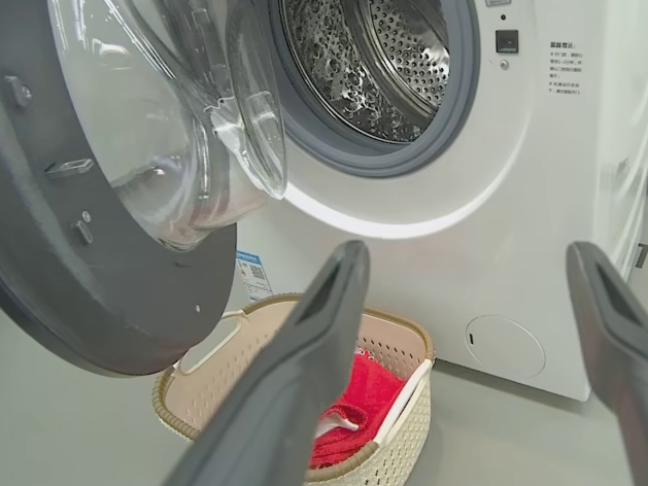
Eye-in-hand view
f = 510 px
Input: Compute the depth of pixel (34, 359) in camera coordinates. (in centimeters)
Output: Around 95.3 cm
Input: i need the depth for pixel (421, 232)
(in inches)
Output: Around 22.8 in
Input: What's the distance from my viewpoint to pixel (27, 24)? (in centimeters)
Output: Around 30.8 cm
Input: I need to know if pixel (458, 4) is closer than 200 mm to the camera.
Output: Nope
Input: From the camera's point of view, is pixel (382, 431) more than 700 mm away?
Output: Nope
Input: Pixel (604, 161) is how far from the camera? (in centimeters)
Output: Around 41.2 cm
